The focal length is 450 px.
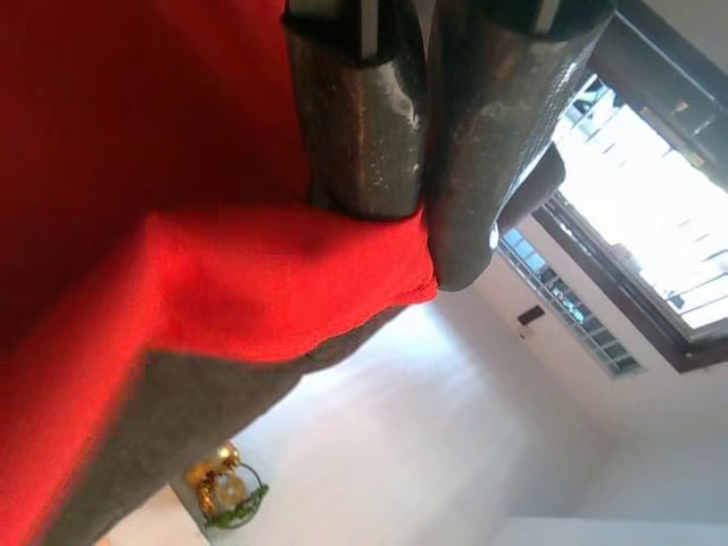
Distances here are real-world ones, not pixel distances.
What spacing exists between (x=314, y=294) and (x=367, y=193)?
1.6cm

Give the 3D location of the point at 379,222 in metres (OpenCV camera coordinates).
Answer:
(0.002, -0.008, 0.065)

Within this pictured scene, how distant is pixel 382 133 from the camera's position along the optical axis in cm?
5.5

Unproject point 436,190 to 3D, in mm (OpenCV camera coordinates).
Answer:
(10, -13, 67)

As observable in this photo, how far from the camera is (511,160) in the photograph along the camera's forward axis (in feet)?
0.196

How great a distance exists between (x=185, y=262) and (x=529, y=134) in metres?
0.047

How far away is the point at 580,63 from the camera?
0.053 meters

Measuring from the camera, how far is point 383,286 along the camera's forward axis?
75 mm

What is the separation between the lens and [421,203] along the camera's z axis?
69mm

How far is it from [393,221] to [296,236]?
0.014 meters

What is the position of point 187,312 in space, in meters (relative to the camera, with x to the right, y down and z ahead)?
(-0.025, 0.005, 0.062)

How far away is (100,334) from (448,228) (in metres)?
0.052

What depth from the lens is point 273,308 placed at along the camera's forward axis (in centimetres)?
6.3

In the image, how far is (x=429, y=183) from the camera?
6.8 centimetres

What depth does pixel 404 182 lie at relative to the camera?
62 millimetres

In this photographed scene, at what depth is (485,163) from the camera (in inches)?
2.37
